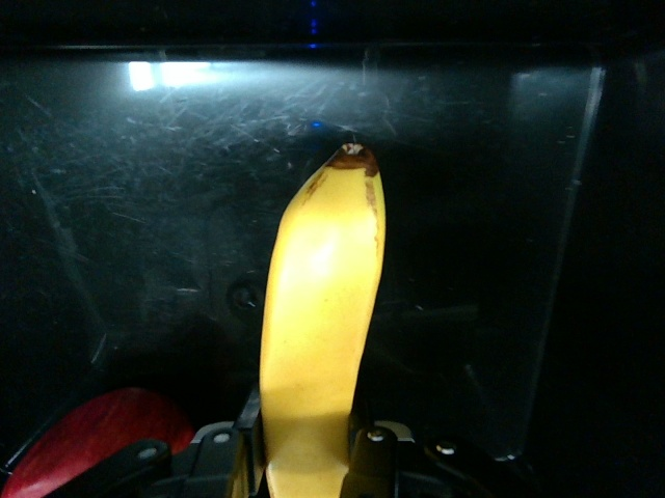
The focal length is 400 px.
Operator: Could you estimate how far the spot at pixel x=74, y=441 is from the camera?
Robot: about 166mm
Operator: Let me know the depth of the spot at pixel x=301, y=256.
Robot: about 112mm
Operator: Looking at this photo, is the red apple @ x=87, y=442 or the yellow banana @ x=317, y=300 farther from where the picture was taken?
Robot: the red apple
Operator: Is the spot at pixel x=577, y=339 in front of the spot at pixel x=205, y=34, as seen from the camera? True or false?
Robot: false
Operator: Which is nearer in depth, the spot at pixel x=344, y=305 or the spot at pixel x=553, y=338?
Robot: the spot at pixel x=344, y=305
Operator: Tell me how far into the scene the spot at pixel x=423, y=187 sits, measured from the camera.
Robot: about 175mm
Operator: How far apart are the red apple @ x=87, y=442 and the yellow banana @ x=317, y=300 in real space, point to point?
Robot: about 126mm
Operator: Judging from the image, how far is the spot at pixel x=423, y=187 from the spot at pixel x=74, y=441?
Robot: about 182mm
